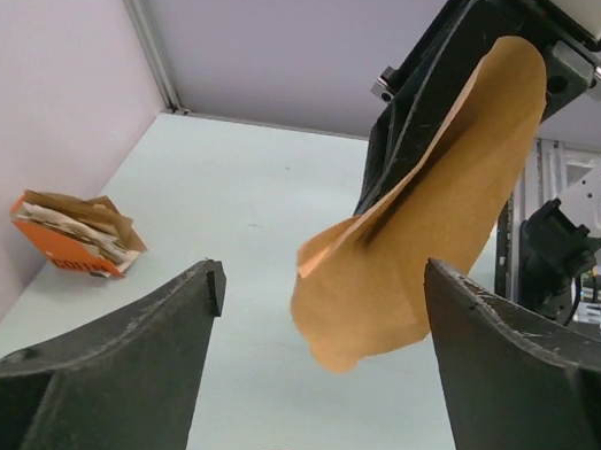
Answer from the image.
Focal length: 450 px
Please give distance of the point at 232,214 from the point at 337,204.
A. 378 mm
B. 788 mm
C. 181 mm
C
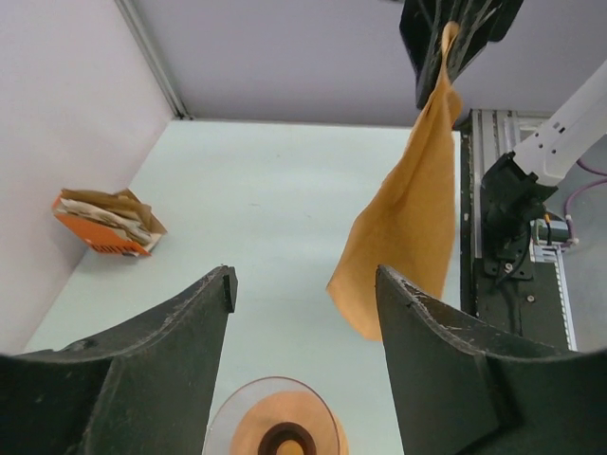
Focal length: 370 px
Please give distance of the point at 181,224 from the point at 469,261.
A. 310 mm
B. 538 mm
B
